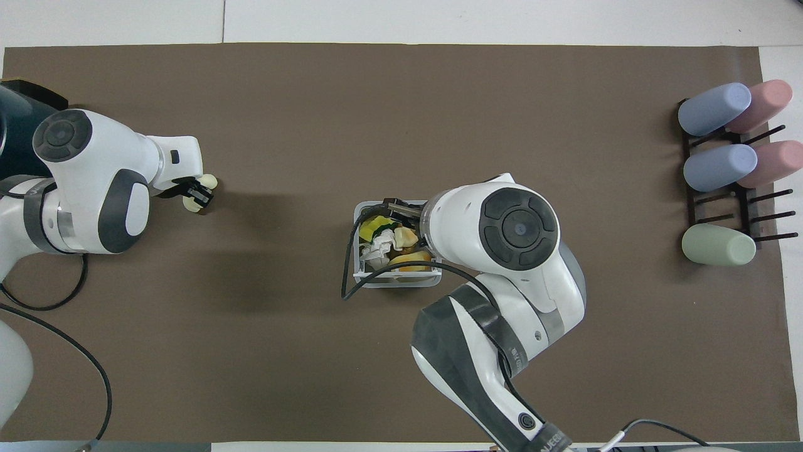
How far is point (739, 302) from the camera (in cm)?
84.3
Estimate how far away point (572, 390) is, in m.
0.819
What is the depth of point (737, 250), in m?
0.737
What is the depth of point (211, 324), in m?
0.832
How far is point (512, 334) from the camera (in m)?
0.386
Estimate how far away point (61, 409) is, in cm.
81.3
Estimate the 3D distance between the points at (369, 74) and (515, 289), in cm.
63.9
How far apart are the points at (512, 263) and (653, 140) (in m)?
0.703
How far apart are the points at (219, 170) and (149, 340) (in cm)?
35.6
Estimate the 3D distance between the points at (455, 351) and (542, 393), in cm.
53.4
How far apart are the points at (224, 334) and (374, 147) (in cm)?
47.0
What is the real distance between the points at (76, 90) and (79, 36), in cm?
12.8
